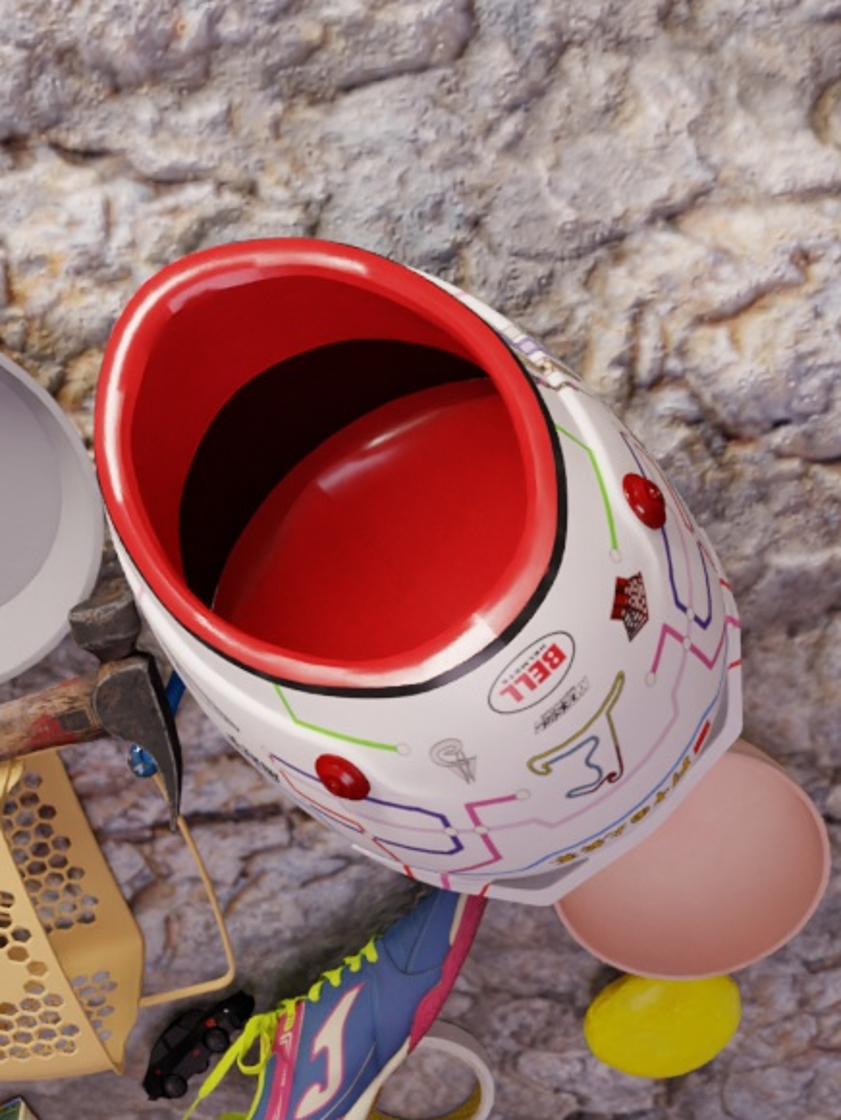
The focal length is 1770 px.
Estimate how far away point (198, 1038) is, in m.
1.071
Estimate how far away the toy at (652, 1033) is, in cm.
106.1
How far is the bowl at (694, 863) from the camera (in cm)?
98.1
